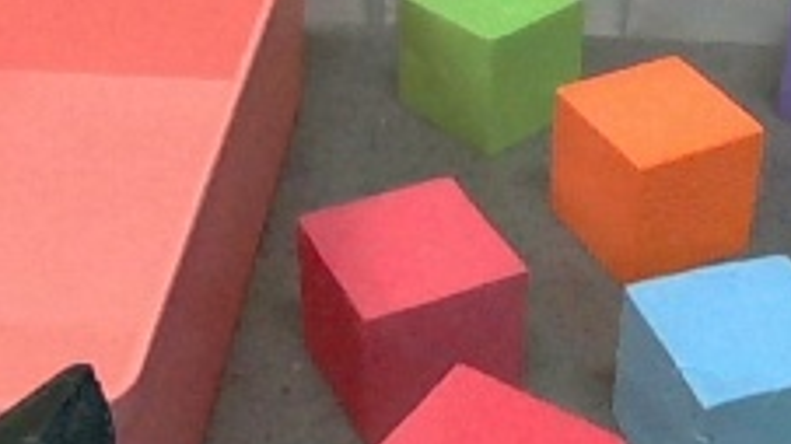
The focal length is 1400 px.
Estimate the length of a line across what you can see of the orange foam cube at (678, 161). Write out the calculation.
Real span: about 8.9 cm
Edge pixels: (554, 193), (761, 141)
Span in pixels = sqrt((761 - 554)^2 + (193 - 141)^2) = 213 px
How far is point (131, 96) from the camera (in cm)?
65.0
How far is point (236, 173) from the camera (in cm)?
48.4
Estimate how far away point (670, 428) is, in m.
0.45
